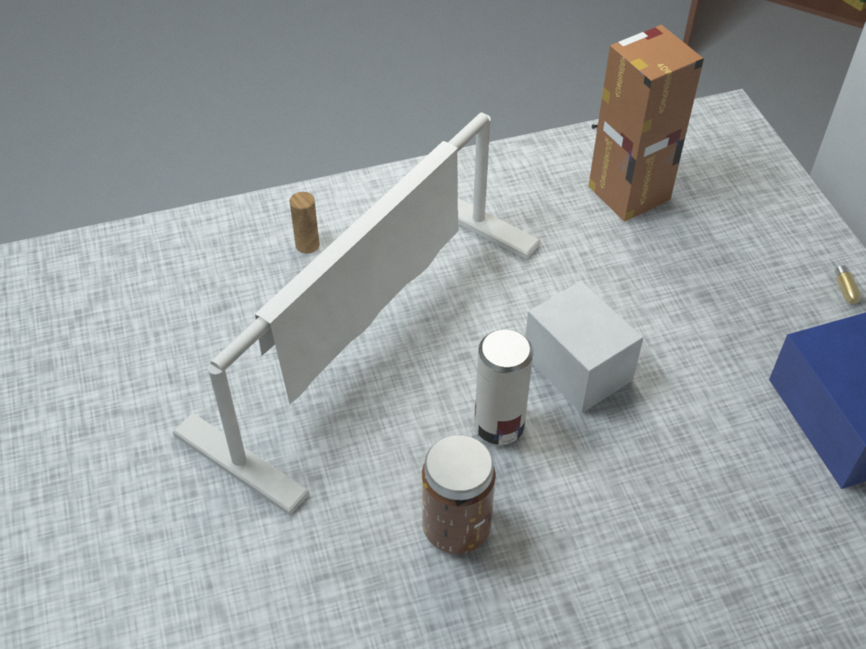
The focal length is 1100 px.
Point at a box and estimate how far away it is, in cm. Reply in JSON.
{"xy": [582, 345], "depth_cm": 113.3}
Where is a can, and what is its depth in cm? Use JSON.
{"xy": [502, 386], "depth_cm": 106.0}
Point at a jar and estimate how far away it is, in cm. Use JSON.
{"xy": [457, 494], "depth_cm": 97.9}
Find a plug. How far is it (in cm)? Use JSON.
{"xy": [847, 285], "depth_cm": 126.5}
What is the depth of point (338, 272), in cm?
108.6
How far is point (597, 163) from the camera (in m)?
1.350
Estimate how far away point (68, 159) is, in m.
2.599
